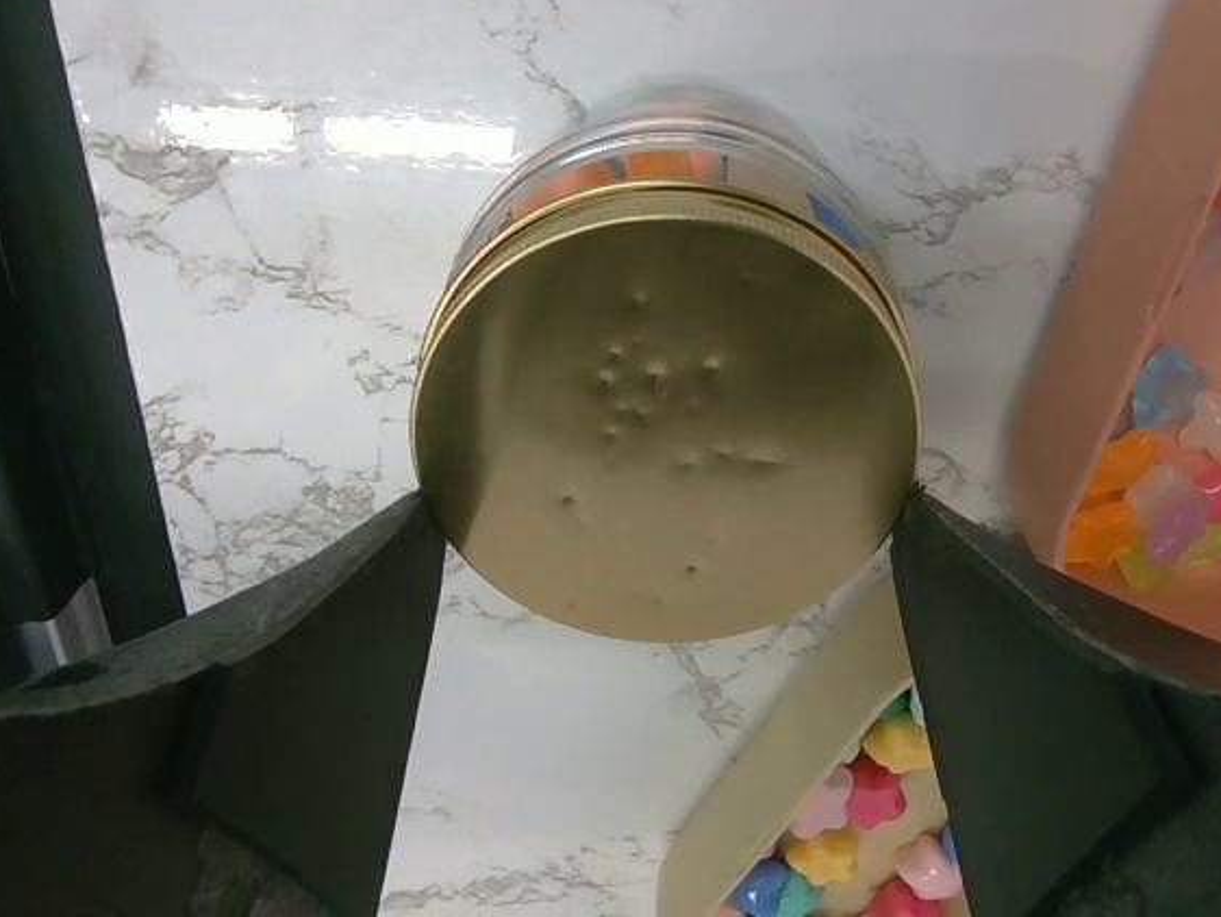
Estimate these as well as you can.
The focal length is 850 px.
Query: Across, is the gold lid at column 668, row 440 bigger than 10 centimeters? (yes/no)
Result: No
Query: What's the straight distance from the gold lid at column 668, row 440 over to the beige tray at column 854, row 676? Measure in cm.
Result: Roughly 12.1 centimeters
